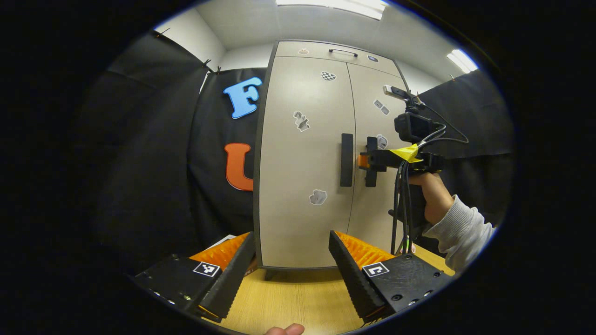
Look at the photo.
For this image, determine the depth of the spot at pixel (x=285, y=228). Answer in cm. 36.8 cm
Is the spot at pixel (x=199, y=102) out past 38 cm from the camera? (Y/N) Y
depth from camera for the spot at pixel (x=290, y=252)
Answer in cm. 37.8 cm
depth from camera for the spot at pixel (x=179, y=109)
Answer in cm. 54.5 cm
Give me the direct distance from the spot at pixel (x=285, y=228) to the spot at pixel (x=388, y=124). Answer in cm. 44.3 cm
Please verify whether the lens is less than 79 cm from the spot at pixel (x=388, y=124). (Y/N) Y
